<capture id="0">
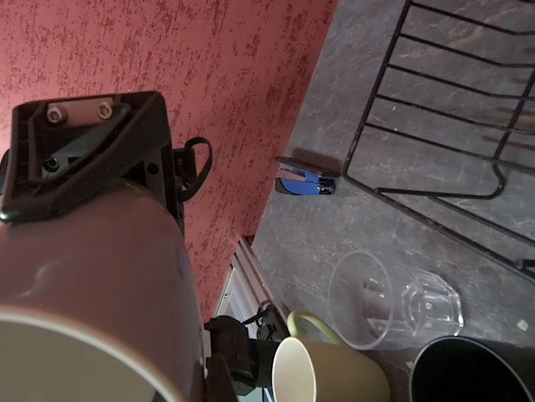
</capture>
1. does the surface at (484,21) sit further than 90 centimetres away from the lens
No.
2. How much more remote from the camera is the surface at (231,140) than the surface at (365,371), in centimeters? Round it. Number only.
33
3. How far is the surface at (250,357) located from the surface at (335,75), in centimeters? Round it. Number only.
44
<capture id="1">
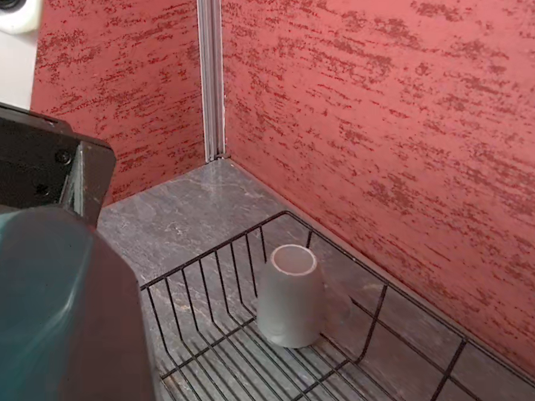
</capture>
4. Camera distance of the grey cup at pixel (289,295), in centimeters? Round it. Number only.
50
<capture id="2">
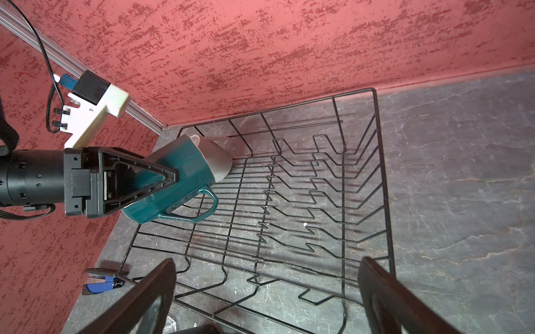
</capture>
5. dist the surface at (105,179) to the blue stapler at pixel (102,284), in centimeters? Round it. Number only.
51
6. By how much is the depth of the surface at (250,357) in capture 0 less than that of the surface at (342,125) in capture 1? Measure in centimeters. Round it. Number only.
15
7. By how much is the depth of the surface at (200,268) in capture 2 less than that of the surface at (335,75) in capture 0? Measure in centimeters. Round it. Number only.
20
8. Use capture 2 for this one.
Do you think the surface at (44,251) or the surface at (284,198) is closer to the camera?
surface at (284,198)
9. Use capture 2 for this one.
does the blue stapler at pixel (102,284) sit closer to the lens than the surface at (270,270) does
No.
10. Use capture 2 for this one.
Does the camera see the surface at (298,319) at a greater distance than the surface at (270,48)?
No.
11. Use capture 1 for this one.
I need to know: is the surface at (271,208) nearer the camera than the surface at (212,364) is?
No.
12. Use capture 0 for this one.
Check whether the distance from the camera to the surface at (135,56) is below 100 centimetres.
Yes.
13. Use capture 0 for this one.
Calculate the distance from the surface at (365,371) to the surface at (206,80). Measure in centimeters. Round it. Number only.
52
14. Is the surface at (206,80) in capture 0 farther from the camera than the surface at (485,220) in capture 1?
Yes.
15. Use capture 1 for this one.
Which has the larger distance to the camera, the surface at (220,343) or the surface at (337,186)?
surface at (337,186)
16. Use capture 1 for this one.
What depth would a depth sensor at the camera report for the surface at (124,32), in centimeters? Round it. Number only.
71
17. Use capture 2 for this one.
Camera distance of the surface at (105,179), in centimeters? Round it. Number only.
19
